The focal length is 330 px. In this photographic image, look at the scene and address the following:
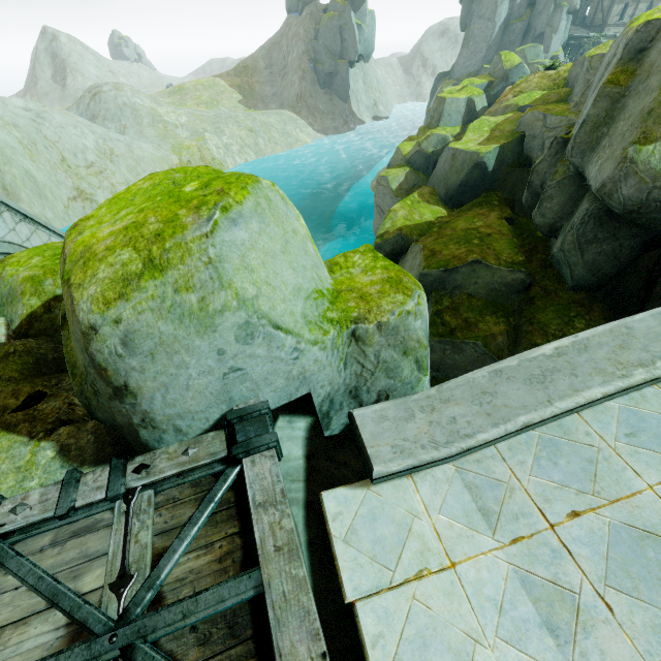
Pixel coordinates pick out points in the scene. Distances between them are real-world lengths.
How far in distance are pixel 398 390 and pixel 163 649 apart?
330 centimetres

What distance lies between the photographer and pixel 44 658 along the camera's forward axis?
7.36ft

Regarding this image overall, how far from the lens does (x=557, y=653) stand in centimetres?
228

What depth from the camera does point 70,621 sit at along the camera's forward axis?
2.47 meters

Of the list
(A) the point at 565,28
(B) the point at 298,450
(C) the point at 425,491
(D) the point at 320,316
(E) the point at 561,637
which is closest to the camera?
(E) the point at 561,637

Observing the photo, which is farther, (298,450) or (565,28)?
(565,28)

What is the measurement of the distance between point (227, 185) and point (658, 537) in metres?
4.82

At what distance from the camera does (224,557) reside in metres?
2.73

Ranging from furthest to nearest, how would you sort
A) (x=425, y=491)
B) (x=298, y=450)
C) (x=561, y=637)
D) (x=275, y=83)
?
(x=275, y=83), (x=298, y=450), (x=425, y=491), (x=561, y=637)

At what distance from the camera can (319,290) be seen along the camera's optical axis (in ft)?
13.8

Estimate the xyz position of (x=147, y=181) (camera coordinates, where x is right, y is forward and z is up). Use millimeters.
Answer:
(-2444, 4406, 1990)

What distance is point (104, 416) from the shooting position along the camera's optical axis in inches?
143

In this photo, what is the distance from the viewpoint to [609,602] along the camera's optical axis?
238 cm

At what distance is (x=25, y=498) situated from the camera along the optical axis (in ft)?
10.0

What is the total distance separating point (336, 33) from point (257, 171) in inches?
990

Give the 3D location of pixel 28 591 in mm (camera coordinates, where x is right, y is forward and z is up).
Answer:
(-2390, 2615, -2064)

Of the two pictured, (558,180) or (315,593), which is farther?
(558,180)

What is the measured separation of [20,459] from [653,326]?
7025mm

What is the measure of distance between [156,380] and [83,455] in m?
1.50

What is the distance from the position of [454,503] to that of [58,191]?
36.1 metres

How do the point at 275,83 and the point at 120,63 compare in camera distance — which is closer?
the point at 275,83

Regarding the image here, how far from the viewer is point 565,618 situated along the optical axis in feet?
7.83

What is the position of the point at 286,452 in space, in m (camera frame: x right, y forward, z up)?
(-0.47, 3.54, -1.31)
